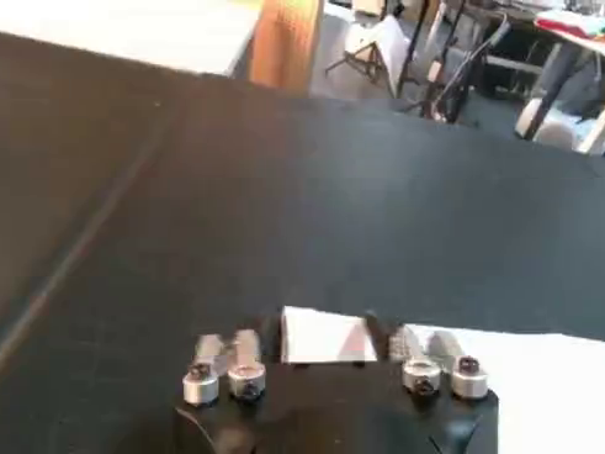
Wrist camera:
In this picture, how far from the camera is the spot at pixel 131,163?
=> ~33.9 cm
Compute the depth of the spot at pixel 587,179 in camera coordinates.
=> ~49.0 cm
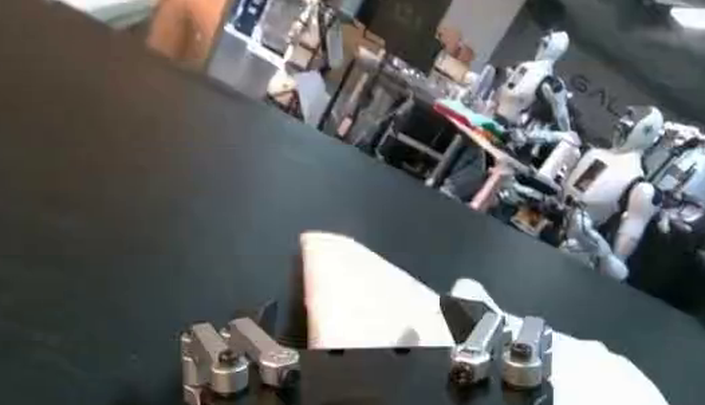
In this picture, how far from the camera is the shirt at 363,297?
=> ~25.9 cm
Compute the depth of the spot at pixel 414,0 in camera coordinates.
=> ~219.7 cm
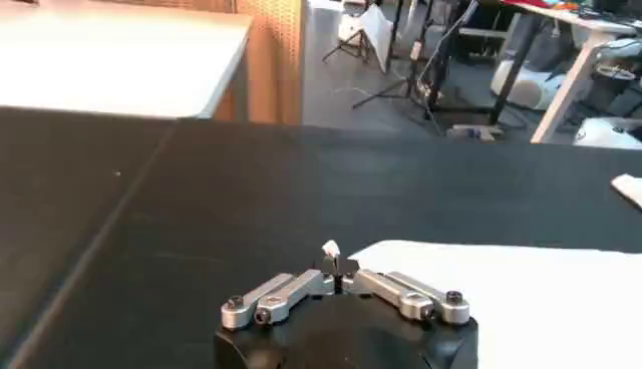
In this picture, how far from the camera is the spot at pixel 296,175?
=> ~33.8 cm
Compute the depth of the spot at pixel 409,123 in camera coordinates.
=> ~222.7 cm
